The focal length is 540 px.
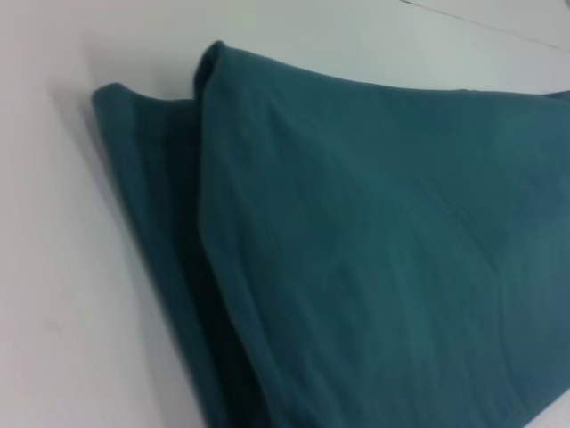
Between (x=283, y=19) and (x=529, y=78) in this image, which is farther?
(x=529, y=78)

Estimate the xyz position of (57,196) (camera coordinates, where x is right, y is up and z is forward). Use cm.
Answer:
(-8.5, 0.8, 20.9)

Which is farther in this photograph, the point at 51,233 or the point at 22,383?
the point at 51,233

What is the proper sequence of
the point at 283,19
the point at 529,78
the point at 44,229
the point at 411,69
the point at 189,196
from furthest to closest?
the point at 529,78 → the point at 411,69 → the point at 283,19 → the point at 189,196 → the point at 44,229

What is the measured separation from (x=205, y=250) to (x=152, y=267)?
2.2 cm

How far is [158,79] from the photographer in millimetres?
267

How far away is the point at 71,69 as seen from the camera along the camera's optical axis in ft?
0.791

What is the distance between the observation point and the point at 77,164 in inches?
8.68

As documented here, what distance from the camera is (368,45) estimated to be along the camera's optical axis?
0.406 meters

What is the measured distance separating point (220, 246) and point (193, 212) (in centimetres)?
2.6

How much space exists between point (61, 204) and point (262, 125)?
0.291 ft

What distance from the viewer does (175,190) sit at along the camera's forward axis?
9.18 inches

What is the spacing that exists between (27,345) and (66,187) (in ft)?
0.208

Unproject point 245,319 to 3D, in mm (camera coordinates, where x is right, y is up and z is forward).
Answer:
(-13, -39, 208)

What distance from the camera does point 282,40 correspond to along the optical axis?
0.346 metres

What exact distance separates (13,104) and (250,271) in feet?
0.377

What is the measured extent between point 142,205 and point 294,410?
0.100 metres

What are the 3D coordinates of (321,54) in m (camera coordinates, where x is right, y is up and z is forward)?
(0.028, 0.109, 0.364)

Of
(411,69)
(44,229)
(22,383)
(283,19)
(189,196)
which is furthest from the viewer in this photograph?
(411,69)

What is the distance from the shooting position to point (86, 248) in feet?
0.674

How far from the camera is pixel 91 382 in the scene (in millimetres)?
184

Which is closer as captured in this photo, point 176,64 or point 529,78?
point 176,64

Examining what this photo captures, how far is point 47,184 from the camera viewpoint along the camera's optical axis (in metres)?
0.209
